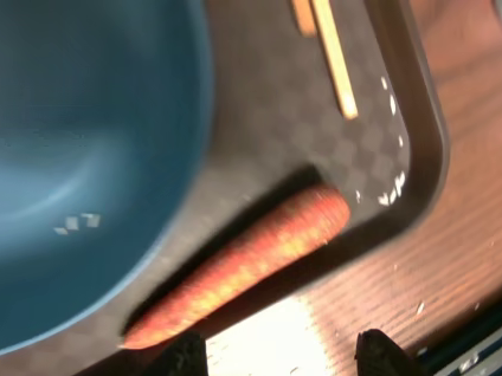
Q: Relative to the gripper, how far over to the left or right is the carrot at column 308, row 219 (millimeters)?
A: Right: 15 millimeters
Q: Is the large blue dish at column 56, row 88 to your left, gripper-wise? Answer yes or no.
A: Yes
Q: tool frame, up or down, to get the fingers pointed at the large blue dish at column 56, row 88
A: Up
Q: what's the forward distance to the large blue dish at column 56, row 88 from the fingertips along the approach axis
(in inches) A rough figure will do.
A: 4 inches
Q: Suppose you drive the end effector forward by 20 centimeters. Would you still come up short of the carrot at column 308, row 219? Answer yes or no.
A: No
